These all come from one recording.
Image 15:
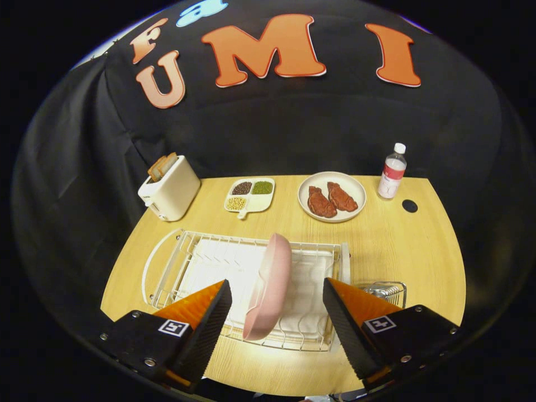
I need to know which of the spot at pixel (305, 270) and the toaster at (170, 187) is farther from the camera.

The toaster at (170, 187)

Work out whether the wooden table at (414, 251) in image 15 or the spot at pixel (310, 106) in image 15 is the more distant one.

The spot at pixel (310, 106) in image 15

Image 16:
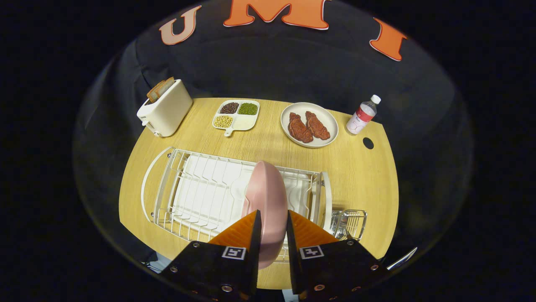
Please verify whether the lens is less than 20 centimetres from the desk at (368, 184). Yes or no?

No

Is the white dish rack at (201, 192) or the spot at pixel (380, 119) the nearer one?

The white dish rack at (201, 192)

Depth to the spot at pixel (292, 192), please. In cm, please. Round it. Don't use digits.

Thirty-three centimetres

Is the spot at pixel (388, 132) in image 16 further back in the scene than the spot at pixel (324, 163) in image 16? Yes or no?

Yes

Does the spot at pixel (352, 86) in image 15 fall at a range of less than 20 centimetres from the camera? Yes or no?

No

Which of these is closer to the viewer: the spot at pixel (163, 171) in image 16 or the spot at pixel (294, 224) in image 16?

The spot at pixel (294, 224) in image 16

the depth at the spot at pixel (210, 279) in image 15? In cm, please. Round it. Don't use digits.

Thirty-eight centimetres

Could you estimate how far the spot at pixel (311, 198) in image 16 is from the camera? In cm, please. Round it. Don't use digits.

Thirty-two centimetres

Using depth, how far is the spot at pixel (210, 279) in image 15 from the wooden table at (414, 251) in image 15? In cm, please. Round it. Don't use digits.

Fifty centimetres

